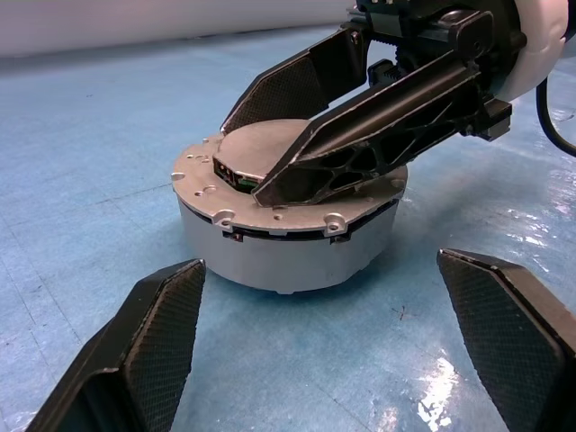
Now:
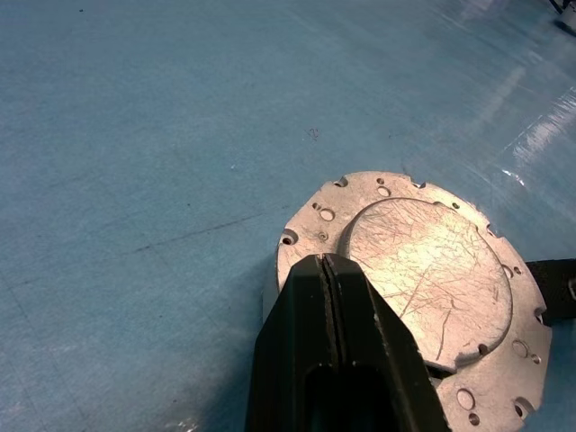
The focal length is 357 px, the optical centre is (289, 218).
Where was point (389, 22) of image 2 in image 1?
hidden
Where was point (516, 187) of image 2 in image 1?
hidden
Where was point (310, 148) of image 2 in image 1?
hidden
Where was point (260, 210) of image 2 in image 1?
hidden
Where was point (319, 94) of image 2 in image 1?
hidden
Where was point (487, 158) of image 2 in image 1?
hidden
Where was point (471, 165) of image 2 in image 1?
hidden
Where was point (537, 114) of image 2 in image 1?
hidden
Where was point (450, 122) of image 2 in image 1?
hidden
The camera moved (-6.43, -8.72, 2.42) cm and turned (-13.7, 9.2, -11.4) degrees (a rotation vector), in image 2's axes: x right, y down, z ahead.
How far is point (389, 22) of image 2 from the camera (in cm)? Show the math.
Same point in image 1: hidden, so can't triangulate
Depth by eye: about 40.6 cm
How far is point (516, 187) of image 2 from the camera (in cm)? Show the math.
Same point in image 1: hidden, so can't triangulate
Depth by eye: about 26.1 cm
